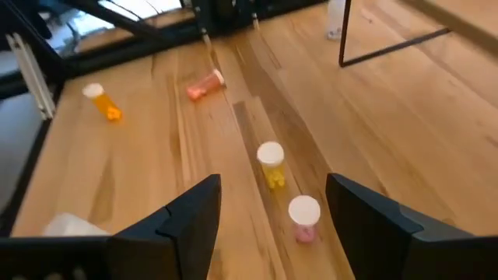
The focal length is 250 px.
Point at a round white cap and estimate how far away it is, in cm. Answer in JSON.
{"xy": [94, 89], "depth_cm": 37.6}
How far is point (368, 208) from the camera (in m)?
0.075
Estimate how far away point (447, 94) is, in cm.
33.6
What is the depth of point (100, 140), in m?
0.392
